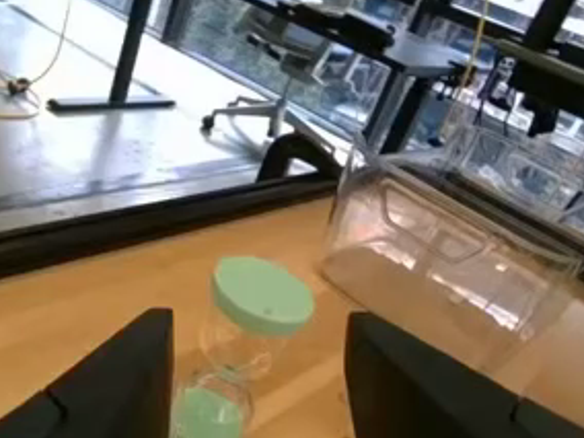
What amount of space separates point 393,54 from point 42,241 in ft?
5.863

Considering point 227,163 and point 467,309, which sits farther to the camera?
point 227,163

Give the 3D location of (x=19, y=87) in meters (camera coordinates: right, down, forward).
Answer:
(-1.223, -0.591, 2.847)

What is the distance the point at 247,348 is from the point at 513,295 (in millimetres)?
238

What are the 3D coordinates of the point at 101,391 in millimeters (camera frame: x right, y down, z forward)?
(-21, 19, 72)

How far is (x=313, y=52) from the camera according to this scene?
2825 millimetres

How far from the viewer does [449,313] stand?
0.477m

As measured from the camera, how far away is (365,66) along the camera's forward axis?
11.014ft

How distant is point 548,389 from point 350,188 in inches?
7.83

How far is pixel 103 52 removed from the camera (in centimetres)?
367.6

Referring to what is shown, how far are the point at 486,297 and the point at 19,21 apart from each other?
3.884 metres

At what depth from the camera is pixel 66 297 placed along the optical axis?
1.245ft

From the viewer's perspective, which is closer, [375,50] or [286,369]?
[286,369]

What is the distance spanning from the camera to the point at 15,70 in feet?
9.911

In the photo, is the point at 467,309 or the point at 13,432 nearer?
the point at 13,432

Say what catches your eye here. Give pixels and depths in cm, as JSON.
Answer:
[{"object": "small teal hourglass", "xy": [231, 371], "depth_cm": 28.5}]

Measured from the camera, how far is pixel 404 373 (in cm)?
8.4

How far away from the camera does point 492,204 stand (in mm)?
682
